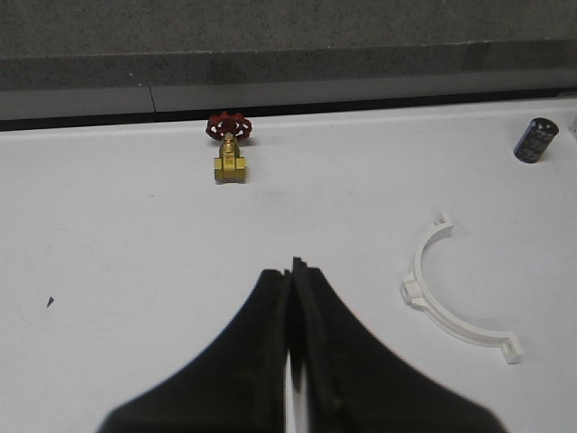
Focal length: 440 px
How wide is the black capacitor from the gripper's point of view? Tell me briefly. The black capacitor is approximately 2.7 centimetres in width.
